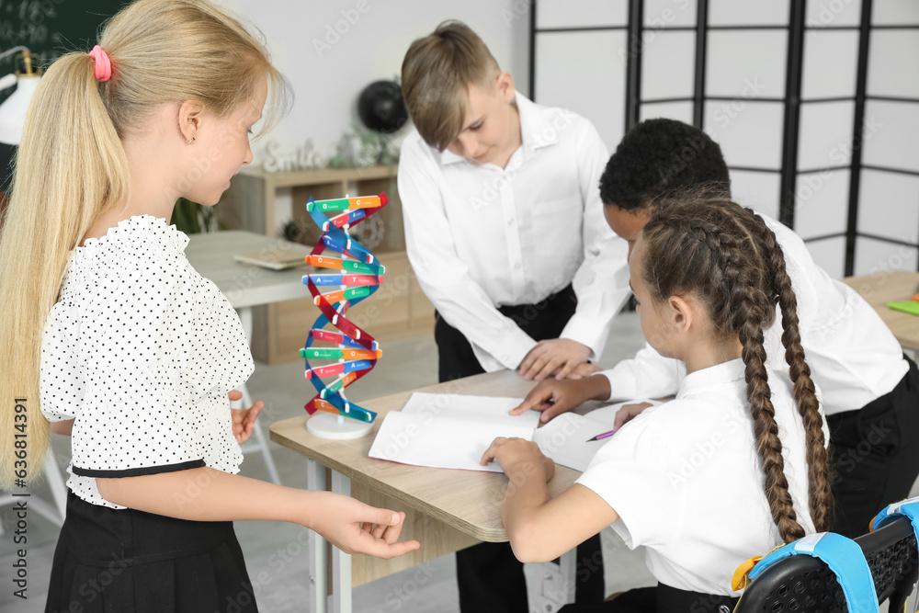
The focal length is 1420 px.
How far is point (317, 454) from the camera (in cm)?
189.1
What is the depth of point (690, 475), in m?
1.60
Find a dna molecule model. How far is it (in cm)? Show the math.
Location: (340, 303)
Edge pixels: (338, 421), (346, 198)
Span in the image = sqrt((346 - 338)**2 + (421 - 198)**2) = 223 px
Actual span ~ 30.5 cm
Depth = focal length * actual span / span in the image = 1420 * 30.5 / 223 = 194.2 cm
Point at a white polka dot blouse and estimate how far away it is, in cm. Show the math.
Location: (142, 358)
Edge pixels: (120, 507), (134, 218)
Span in the image = sqrt((134 - 120)**2 + (507 - 218)**2) = 289 px
Actual span ~ 29.4 cm
Depth = focal length * actual span / span in the image = 1420 * 29.4 / 289 = 144.5 cm
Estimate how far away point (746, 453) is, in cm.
161.2
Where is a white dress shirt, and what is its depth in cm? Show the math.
Location: (824, 340)
Edge pixels: (598, 373), (888, 329)
Span in the image = sqrt((888 - 598)**2 + (373 - 329)**2) = 293 px
Actual span ~ 40.4 cm
Depth = focal length * actual span / span in the image = 1420 * 40.4 / 293 = 195.8 cm
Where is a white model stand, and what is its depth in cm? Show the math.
Location: (336, 426)
Edge pixels: (306, 424), (371, 429)
Span in the image = sqrt((371 - 306)**2 + (429 - 424)**2) = 65 px
Actual span ~ 9.0 cm
Depth = focal length * actual span / span in the image = 1420 * 9.0 / 65 = 196.6 cm
